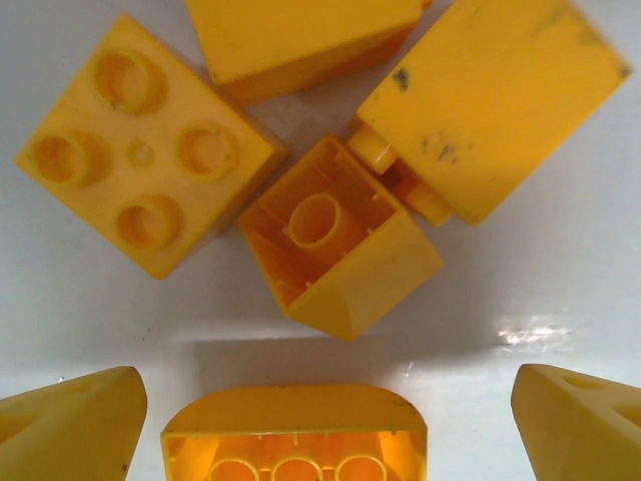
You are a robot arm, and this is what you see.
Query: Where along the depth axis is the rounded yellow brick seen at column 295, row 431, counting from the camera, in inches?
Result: 3.7 inches, roughly.
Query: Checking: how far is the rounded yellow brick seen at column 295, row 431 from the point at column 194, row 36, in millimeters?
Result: I get 100 millimeters.
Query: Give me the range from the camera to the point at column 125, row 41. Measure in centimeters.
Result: The camera is 6.2 centimeters from the point at column 125, row 41.
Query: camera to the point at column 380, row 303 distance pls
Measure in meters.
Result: That's 0.093 meters.
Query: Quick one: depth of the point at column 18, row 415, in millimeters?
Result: Depth: 72 millimeters.
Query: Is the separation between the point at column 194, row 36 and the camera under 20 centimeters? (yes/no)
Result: Yes.
